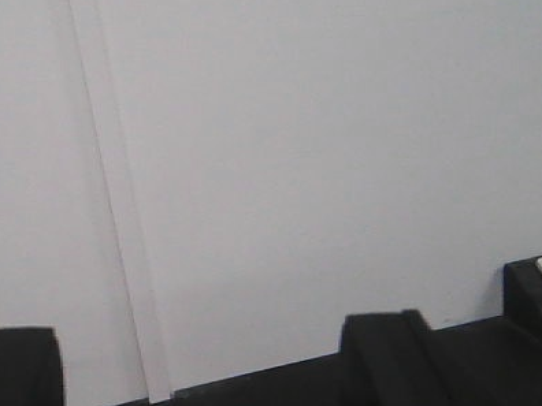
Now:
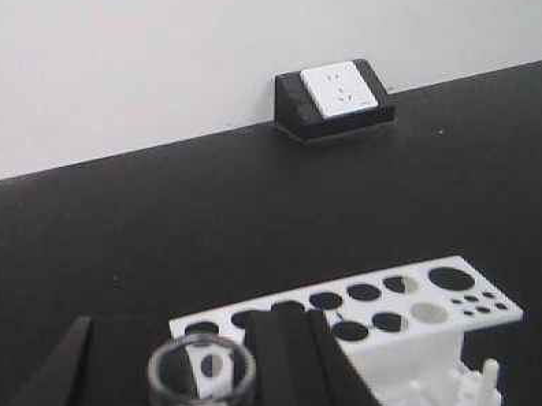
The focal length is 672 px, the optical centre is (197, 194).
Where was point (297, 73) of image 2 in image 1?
[532, 261]
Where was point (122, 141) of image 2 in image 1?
[324, 342]
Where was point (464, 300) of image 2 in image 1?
out of view
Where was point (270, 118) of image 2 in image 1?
[497, 313]
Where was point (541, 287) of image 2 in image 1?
out of view
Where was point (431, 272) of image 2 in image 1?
out of view
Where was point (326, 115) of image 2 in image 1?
out of view
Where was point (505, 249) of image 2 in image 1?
out of view
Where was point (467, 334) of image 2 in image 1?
out of view
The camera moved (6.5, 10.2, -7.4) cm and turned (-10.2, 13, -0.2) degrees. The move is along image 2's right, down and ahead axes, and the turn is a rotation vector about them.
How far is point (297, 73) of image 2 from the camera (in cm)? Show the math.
Same point in image 1: (532, 261)
Lens distortion: small
With the camera's turn undone = (532, 261) rotated by (10.2, -13, 0.2) degrees = (358, 141)
Disparity in y = 141 - 73 = 68 px
Pixels from centre = 141 - 194 = -53 px
Depth = (focal length * move down - pixels from centre * move ahead) / disparity = (672 * 10.2 - (-53) * (-7.4)) / 68 = (6854.4 - 392.2) / 68 = 6462.2 / 68 = 95.0 cm
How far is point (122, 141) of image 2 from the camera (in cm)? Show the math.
Same point in image 1: (324, 342)
Lens distortion: small
With the camera's turn undone = (324, 342) rotated by (10.2, -13, 0.2) degrees = (168, 218)
Disparity in y = 218 - 141 = 77 px
Pixels from centre = 218 - 194 = 24 px
Depth = (focal length * move down - pixels from centre * move ahead) / disparity = (672 * 10.2 - 24 * (-7.4)) / 77 = (6854.4 - (-177.6)) / 77 = 7032 / 77 = 91.3 cm
